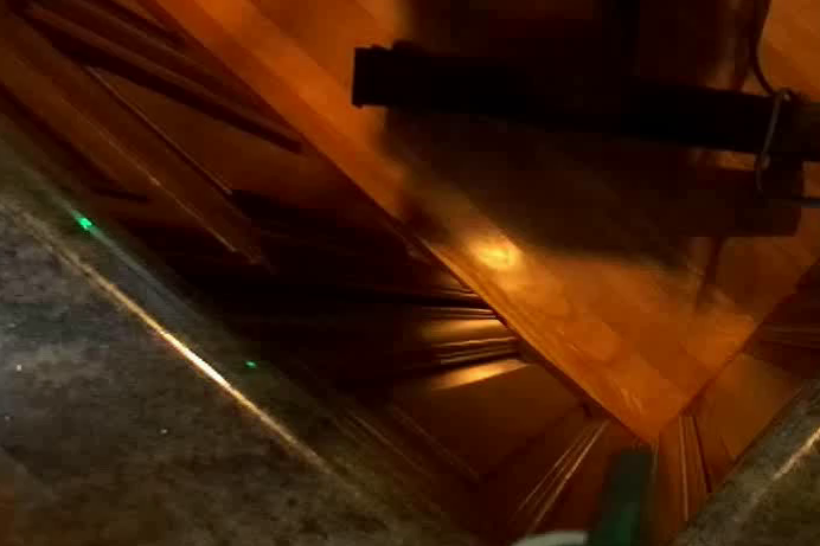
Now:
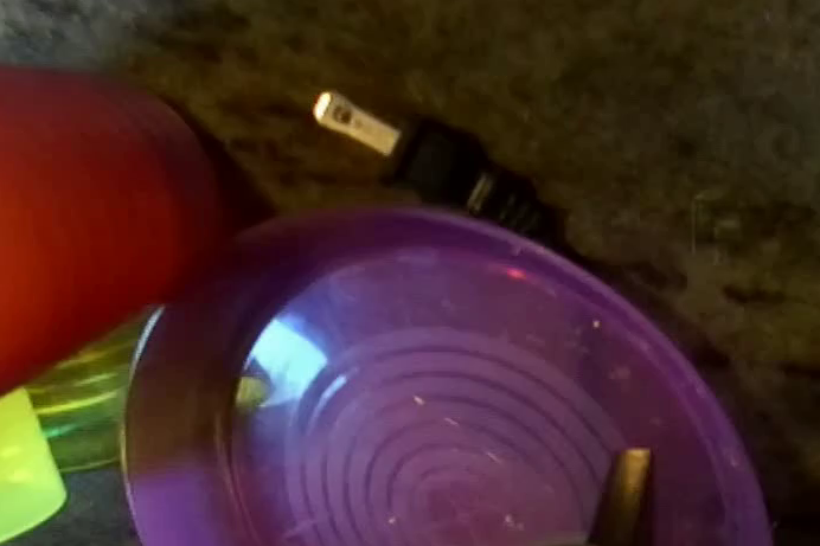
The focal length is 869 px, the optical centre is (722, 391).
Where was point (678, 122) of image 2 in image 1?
out of view
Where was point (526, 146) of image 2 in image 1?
out of view
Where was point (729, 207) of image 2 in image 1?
out of view
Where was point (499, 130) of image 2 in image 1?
out of view
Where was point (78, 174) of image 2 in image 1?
out of view
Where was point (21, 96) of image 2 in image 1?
out of view
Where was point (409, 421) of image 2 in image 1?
out of view
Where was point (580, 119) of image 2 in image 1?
out of view
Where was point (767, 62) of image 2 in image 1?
out of view
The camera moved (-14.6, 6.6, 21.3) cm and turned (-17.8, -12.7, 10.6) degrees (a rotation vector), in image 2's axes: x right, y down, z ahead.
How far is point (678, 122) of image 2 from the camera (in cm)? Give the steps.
In image 1: out of view, so can't triangulate
Depth by eye ≈ 20.9 cm
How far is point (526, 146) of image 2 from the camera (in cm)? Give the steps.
In image 1: out of view, so can't triangulate
Depth by eye ≈ 21.6 cm
